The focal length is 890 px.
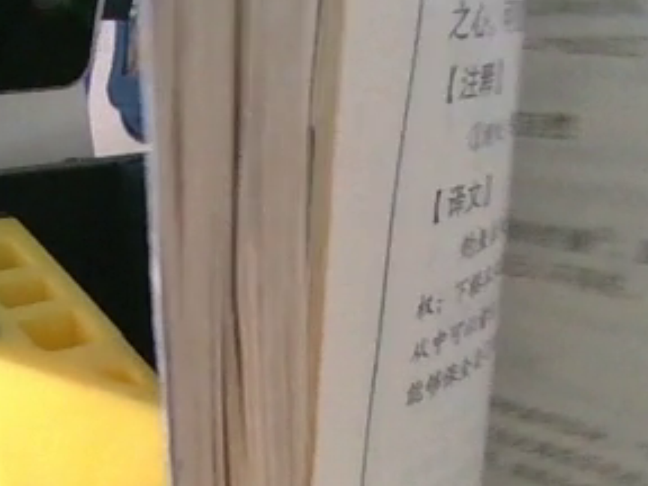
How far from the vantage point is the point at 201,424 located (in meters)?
0.06

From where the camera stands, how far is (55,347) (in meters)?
0.14

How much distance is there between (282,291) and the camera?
0.06 meters

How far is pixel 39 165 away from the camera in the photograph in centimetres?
19.5

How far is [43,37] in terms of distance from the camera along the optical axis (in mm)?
187

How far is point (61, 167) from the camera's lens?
0.640 feet

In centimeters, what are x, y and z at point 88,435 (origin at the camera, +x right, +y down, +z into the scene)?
(-3.7, 3.0, 13.2)

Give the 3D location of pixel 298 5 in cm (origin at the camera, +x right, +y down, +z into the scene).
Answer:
(-0.2, -1.5, 5.8)

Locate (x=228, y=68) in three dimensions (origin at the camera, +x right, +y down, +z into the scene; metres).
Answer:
(-0.006, -0.011, 0.056)

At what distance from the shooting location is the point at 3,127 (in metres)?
0.19

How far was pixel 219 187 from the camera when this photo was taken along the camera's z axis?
57 millimetres

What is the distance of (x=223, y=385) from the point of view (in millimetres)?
60
